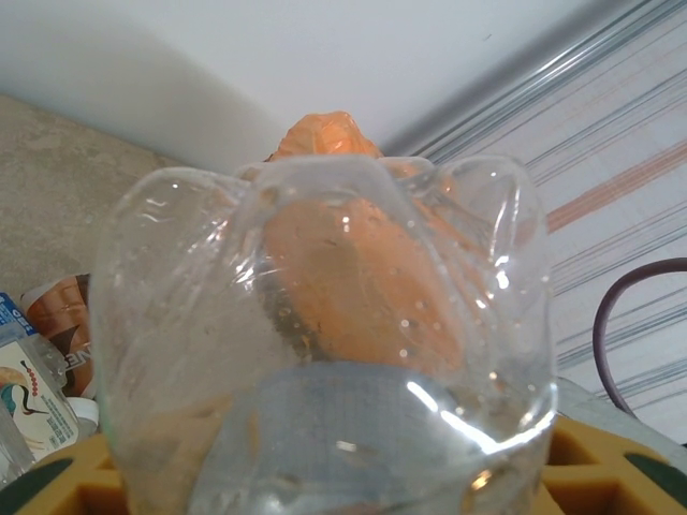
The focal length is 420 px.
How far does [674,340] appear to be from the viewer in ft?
2.11

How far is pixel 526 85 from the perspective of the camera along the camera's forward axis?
0.81 m

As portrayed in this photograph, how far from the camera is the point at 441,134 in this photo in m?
0.88

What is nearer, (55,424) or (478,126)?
(55,424)

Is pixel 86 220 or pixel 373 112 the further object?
pixel 373 112

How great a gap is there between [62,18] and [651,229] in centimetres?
87.3

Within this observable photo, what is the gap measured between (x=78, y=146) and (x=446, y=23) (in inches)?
23.16

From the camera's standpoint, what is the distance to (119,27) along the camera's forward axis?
19.14 inches

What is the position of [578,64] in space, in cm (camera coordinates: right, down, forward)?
(44.4, -35.3, 77.0)

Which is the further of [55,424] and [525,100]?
[525,100]

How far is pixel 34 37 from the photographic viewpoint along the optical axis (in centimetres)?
45.9

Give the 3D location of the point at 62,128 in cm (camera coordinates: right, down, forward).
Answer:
(-35.2, -16.1, 52.6)

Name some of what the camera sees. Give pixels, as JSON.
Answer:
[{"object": "bin", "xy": [327, 134]}]

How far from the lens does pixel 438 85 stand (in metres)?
0.83

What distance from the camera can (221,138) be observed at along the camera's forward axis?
0.72 meters

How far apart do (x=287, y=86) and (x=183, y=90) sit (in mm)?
163

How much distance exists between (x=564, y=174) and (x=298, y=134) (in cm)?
61.0

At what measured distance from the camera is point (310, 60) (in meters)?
0.65
